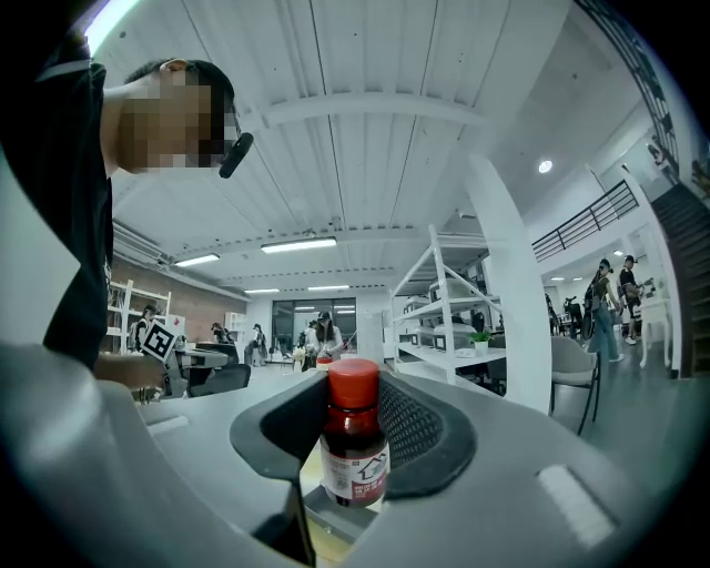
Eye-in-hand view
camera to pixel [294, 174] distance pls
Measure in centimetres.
Approximately 158 cm.

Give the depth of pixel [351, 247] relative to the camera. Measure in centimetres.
Approximately 332 cm.

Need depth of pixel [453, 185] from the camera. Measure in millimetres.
Approximately 1536 mm.

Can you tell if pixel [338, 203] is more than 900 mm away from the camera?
Yep.

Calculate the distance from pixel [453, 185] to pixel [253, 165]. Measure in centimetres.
Approximately 215 cm.

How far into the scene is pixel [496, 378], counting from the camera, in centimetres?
Approximately 116 cm.

